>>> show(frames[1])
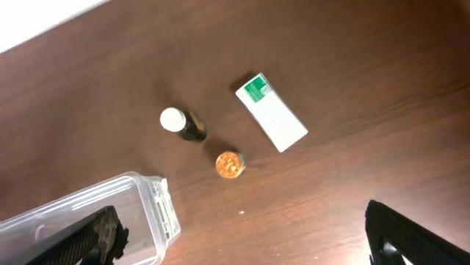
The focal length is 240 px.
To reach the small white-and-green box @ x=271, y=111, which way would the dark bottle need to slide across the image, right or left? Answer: right
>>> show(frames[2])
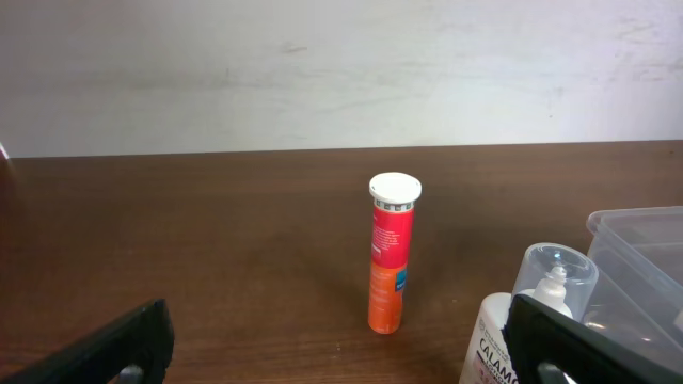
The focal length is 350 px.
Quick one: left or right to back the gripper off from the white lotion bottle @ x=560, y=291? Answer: left
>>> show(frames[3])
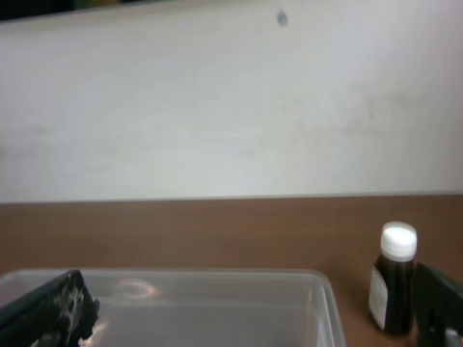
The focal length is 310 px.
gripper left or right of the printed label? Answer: left
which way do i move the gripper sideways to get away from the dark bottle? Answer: left
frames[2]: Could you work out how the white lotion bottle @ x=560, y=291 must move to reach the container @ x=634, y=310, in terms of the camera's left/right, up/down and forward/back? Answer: right 0.096 m, down 0.033 m and forward 0.070 m
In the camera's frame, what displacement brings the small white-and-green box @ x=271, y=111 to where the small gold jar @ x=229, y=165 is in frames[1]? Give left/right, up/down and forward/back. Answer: left 0.067 m, down 0.084 m and back 0.023 m
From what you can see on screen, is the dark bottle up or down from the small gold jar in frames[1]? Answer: up
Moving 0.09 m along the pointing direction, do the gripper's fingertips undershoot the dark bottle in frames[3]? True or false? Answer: true
